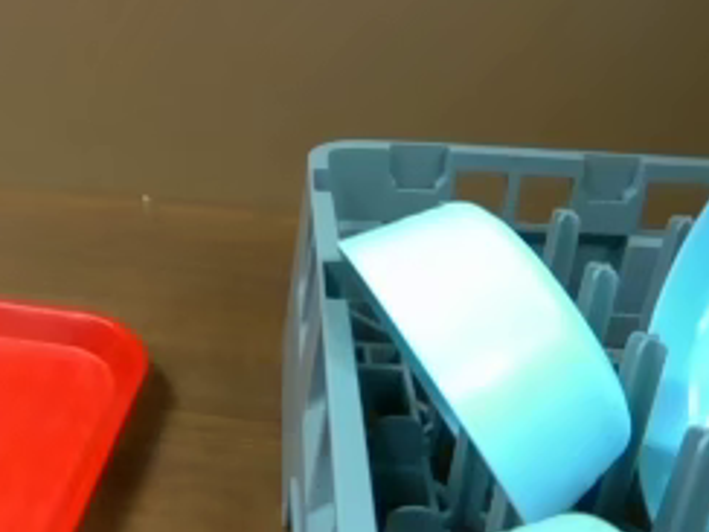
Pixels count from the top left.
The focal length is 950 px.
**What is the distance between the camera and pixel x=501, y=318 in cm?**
28.4

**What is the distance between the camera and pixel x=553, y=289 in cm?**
29.2

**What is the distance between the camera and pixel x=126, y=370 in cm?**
43.4

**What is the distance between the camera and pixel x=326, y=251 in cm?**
36.8

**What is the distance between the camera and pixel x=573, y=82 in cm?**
60.7

